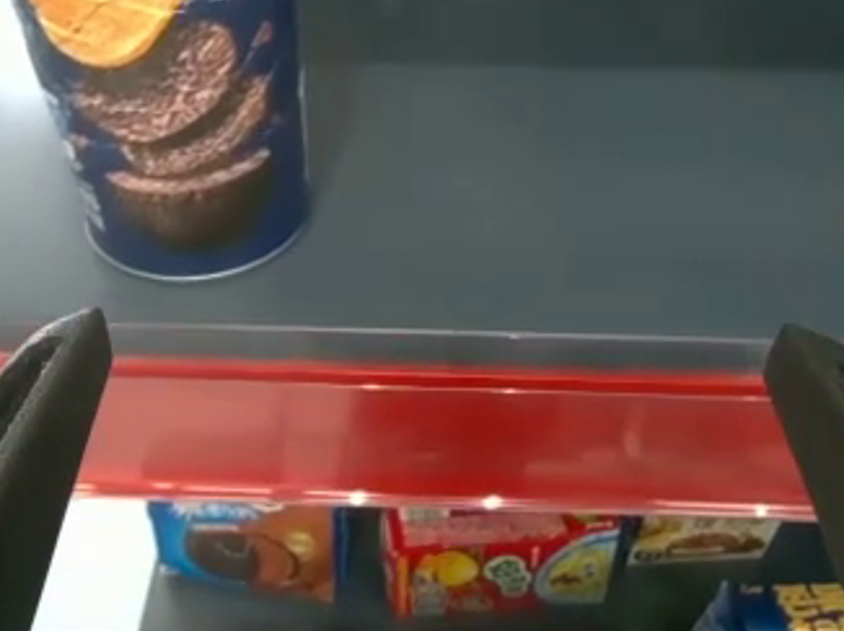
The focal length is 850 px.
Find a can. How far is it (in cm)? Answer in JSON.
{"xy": [154, 11], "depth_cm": 18.1}
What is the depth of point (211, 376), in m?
0.217
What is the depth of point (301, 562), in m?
0.575
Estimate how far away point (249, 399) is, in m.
0.218
